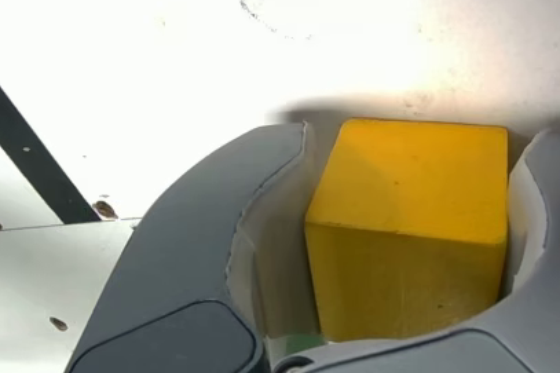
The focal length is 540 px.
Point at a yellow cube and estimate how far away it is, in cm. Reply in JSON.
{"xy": [406, 215], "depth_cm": 10.9}
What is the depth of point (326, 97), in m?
0.138
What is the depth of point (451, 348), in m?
0.061
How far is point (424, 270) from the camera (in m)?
0.110
